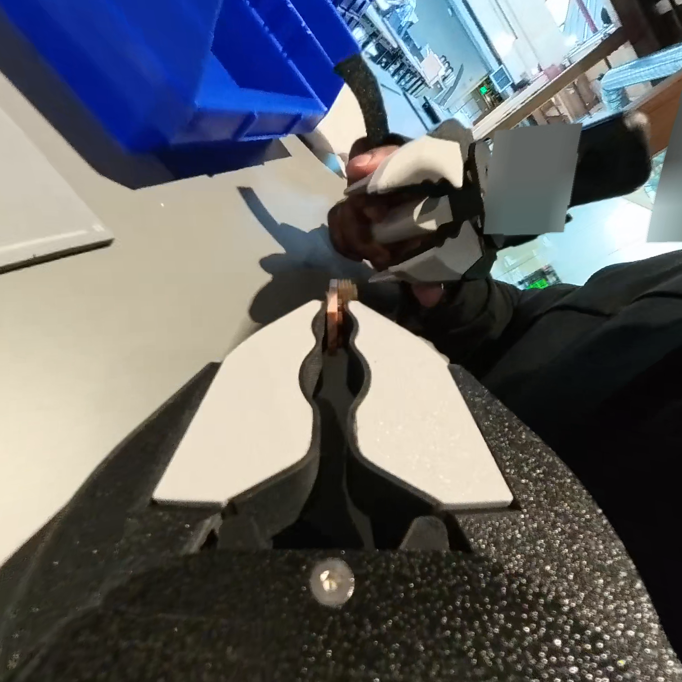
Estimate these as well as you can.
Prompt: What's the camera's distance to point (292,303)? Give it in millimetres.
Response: 237 millimetres

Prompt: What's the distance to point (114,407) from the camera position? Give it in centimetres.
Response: 12.8 centimetres

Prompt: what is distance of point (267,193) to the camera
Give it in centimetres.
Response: 27.8 centimetres

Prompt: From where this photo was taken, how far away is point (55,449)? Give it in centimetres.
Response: 11.0 centimetres

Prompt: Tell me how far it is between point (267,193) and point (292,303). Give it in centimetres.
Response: 10.2 centimetres

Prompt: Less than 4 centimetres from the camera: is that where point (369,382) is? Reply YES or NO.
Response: NO

